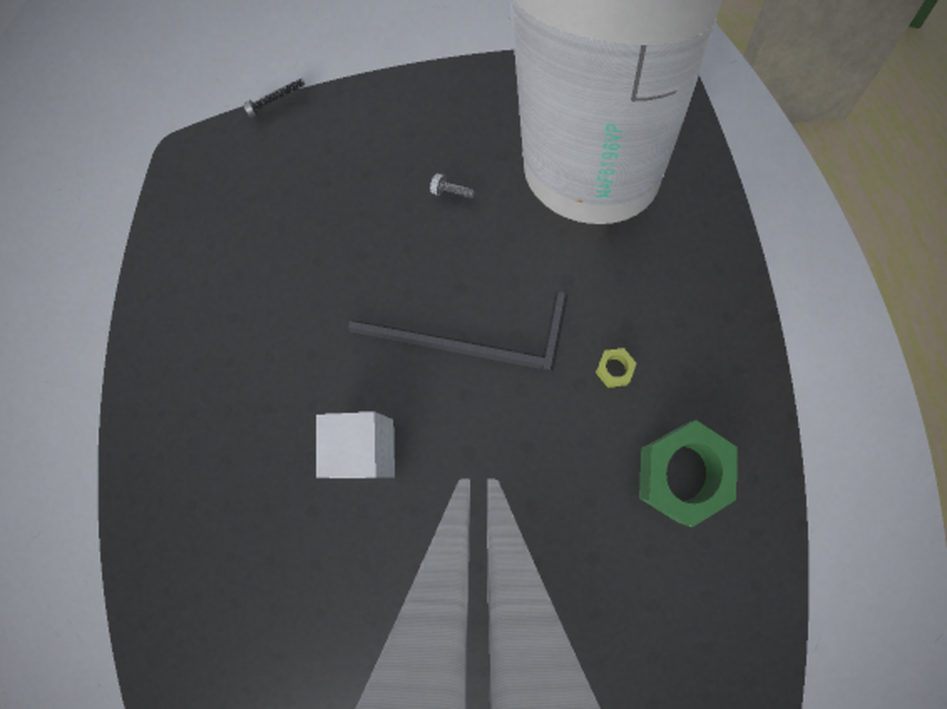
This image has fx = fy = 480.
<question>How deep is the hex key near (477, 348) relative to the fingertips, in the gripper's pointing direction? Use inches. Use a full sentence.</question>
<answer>The along-axis distance from the fingertips to the hex key near (477, 348) works out to 3.4 in.</answer>
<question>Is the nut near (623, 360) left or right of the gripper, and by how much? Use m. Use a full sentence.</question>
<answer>The left/right displacement of the nut near (623, 360) relative to the tool tip is 0.054 m to the right.</answer>
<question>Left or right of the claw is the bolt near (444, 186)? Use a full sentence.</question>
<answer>Compared with the jaws, the bolt near (444, 186) is off to the left.</answer>
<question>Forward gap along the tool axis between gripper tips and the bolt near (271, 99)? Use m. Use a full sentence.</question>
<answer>To be level with the bolt near (271, 99), the gripper must still advance 0.194 m.</answer>
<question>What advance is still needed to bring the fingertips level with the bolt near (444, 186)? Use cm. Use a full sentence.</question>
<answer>For the fingertips to be even with the bolt near (444, 186), the arm must advance 13.3 cm.</answer>
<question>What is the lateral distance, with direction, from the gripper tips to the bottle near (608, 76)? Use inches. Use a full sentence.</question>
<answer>Lining my fingers up with the bottle near (608, 76) takes a sideways move of 1.4 in to the right.</answer>
